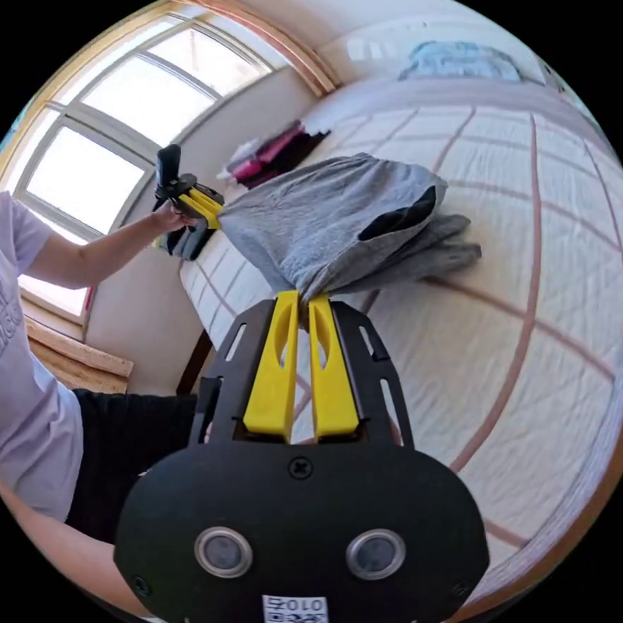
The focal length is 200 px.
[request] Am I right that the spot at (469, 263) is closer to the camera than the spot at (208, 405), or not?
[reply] No.
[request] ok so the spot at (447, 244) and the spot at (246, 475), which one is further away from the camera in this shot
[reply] I'd go with the spot at (447, 244).
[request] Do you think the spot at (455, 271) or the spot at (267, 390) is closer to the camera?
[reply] The spot at (267, 390), by the look of it.
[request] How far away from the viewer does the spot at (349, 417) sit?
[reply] About 62 mm from the camera.
